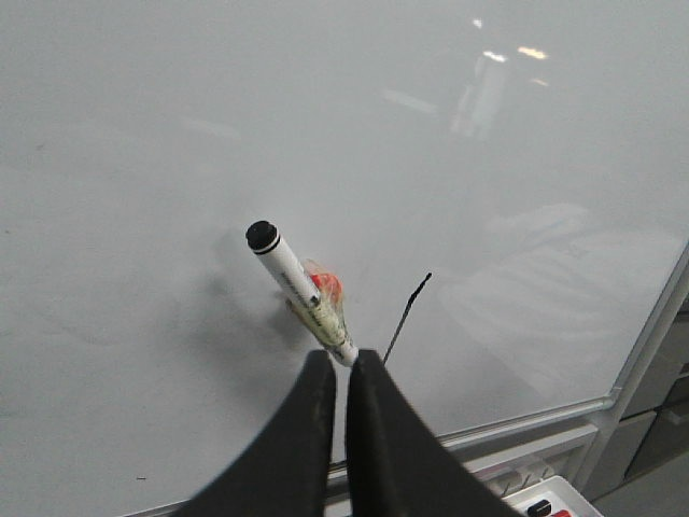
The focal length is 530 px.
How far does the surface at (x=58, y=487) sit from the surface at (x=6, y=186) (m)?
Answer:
Approximately 0.154 metres.
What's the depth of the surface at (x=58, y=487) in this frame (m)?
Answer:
Approximately 0.258 metres.
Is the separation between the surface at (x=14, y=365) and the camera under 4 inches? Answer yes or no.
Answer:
No.
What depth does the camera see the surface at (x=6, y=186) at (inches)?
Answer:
Approximately 7.6 inches.
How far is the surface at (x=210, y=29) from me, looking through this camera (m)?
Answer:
Approximately 0.211 metres.
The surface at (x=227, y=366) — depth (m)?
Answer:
Approximately 0.288 metres.
